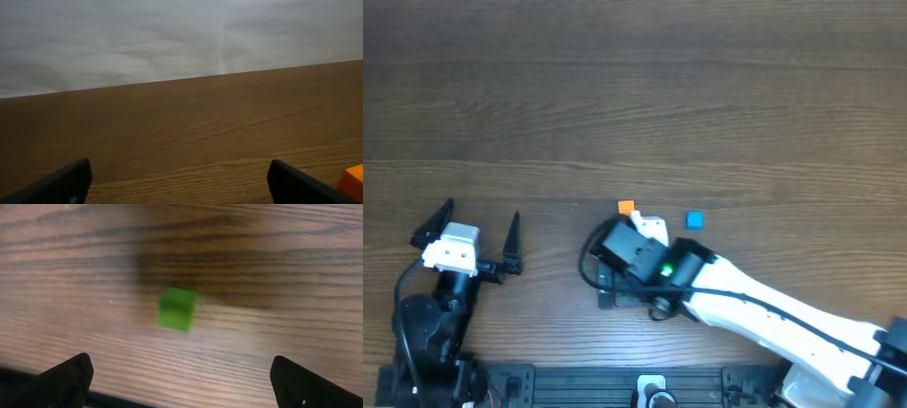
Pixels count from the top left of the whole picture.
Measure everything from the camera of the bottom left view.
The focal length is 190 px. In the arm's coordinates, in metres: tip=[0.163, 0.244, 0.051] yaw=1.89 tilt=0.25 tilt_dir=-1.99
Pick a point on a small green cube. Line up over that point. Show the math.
Small green cube: pixel (177, 309)
Going straight down, the gripper lands at: (196, 317)
Offset right in the picture ≈ -0.013 m
Offset up in the picture ≈ 0.016 m
Picture right, in the arm's axes = (cos(yaw), sin(yaw)) = (cos(1.89), sin(1.89)) = (-0.314, 0.949)
Picture up, in the arm's axes = (-sin(yaw), cos(yaw)) = (-0.949, -0.314)
Move = offset right × picture right + offset up × picture up = -0.013 × (-0.314, 0.949) + 0.016 × (-0.949, -0.314) = (-0.011, -0.017) m
New position = tip + move = (0.163, 0.244) + (-0.011, -0.017) = (0.152, 0.227) m
Length of the move = √((-0.011)² + (-0.017)²) = 0.02025 m
Lined up before the move (within 0.02 m)? 0.02025 ≥ 0.02, so no
